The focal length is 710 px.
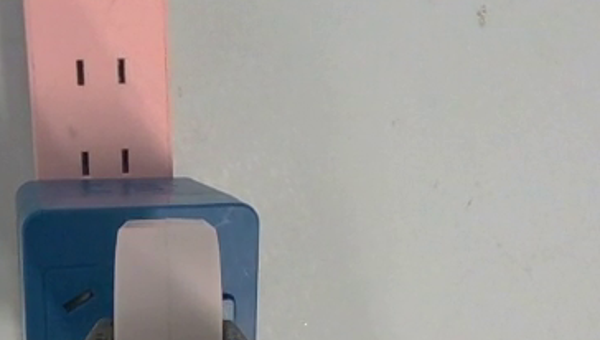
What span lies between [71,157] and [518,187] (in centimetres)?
19.2

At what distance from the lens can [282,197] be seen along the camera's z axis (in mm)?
278

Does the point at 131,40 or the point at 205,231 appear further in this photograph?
the point at 131,40

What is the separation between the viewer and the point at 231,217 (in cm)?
17.6

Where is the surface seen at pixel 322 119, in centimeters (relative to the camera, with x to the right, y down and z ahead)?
(0.7, -1.9, 28.2)

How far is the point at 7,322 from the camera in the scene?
23.7cm

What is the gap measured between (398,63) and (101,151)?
0.126 metres

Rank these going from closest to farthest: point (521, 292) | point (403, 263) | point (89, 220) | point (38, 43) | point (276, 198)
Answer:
point (89, 220)
point (38, 43)
point (276, 198)
point (403, 263)
point (521, 292)

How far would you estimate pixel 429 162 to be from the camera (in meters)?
0.302

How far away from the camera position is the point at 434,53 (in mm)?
299

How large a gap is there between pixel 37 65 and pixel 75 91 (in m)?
0.014

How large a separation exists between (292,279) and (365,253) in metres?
0.033

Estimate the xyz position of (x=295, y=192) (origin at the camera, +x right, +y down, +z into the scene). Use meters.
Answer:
(-0.003, 0.009, 0.280)

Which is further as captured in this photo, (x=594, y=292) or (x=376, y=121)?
(x=594, y=292)

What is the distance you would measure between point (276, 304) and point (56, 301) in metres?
0.130

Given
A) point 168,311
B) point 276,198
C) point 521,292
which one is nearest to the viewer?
point 168,311

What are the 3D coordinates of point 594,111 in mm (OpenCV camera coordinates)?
(123, -23, 332)

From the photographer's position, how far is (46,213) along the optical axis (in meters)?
0.161

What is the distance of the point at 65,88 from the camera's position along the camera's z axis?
0.712 ft

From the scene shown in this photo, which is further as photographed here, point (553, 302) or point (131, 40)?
point (553, 302)

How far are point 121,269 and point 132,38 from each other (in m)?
0.127

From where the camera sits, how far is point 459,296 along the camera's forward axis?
0.315 meters

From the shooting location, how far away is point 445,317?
314mm
